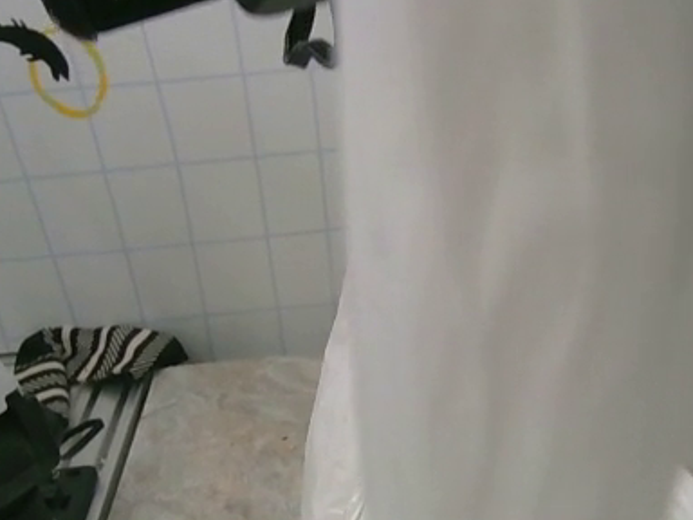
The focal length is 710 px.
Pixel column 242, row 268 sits 792 mm from the camera.
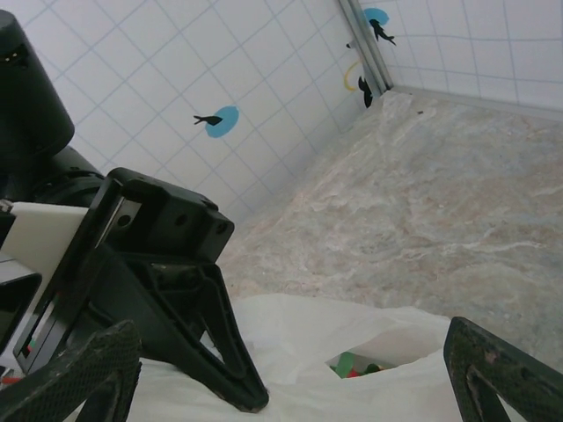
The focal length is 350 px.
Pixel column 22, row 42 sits 152 mm from the camera.
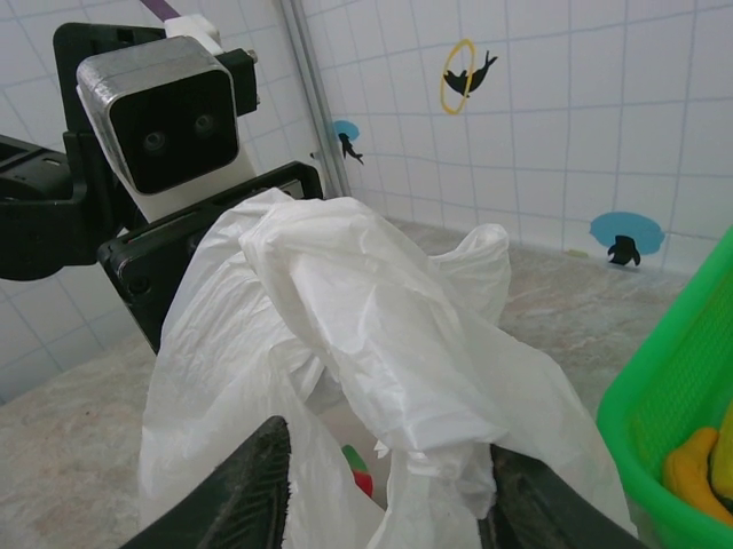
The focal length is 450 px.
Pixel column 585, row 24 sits 499 mm from the camera.
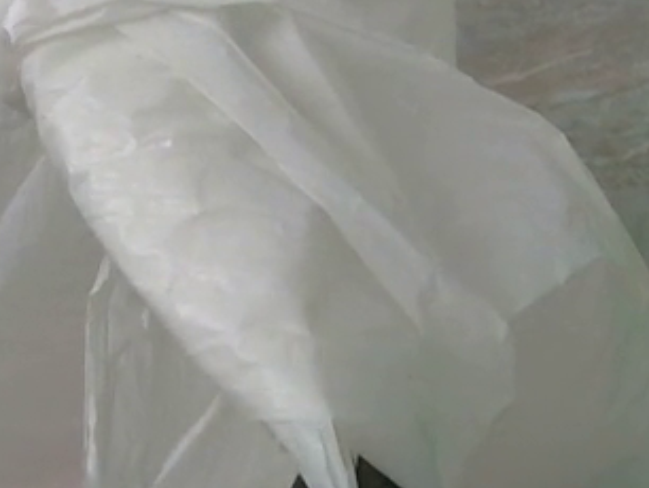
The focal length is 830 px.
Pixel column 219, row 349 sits 90 mm from the camera.
